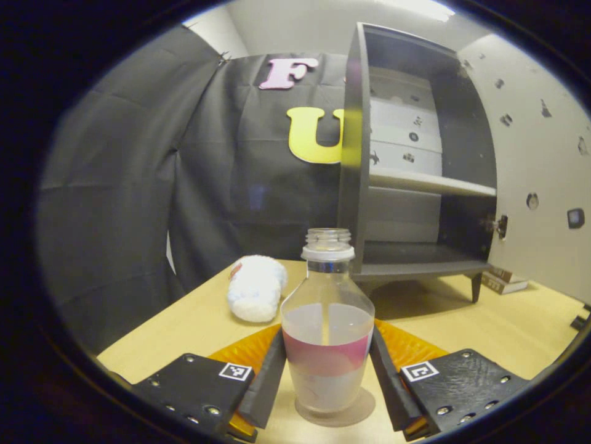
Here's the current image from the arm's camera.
the spot at (446,217) z-depth - 0.51 m.
depth of the white rolled cloth seen at (255,287) - 0.35 m.
farther item, the open dark cabinet seen at (420,166) vs the spot at (255,168) - The spot at (255,168).
more distant of the spot at (428,256) / the spot at (332,193) - The spot at (332,193).
the spot at (447,182) compared to the spot at (246,209), nearer - The spot at (447,182).
the spot at (221,252) z-depth - 0.83 m.
the white rolled cloth seen at (255,287) / the spot at (221,252) distance - 0.54 m.
